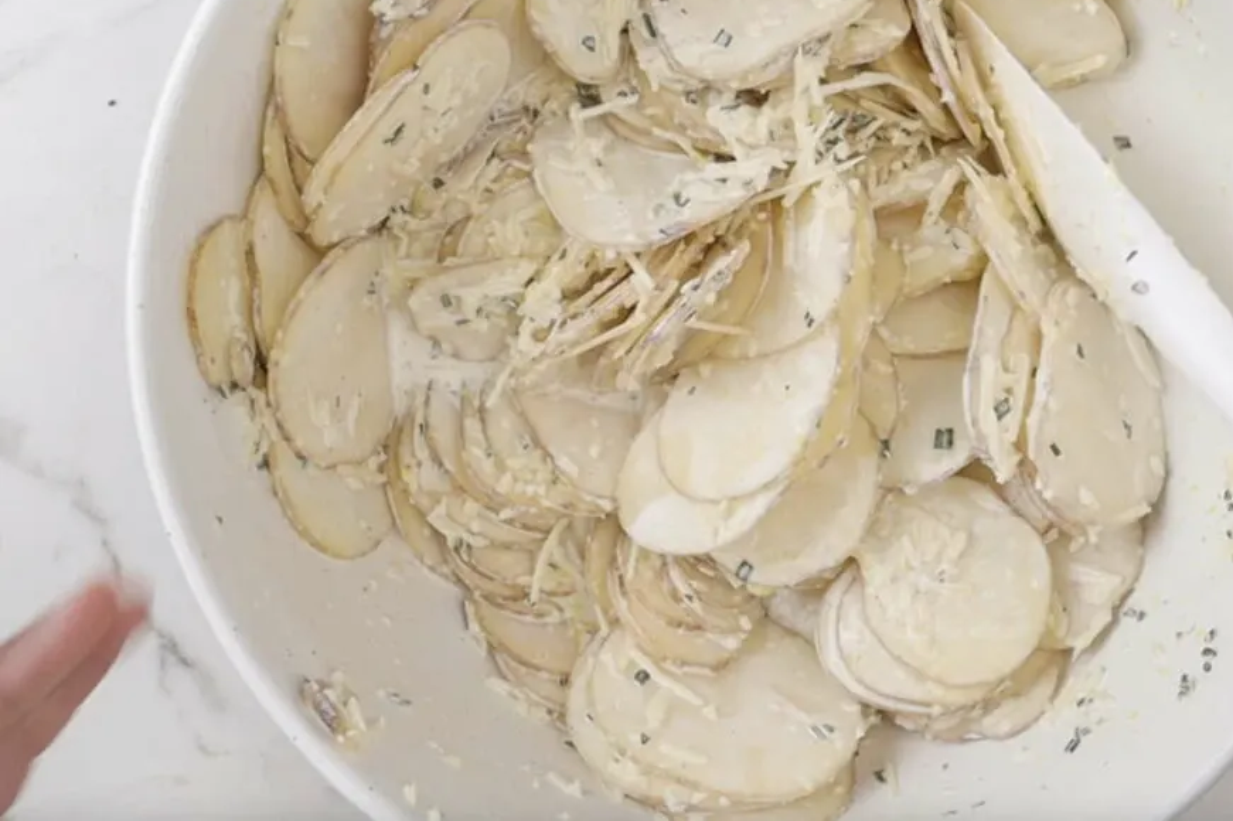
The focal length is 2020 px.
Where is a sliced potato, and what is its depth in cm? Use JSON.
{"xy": [733, 718], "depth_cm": 55.5}
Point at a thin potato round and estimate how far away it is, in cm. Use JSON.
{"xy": [1096, 414], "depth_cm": 54.8}
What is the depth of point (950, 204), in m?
0.567
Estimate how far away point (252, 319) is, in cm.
52.1
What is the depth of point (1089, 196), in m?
0.534
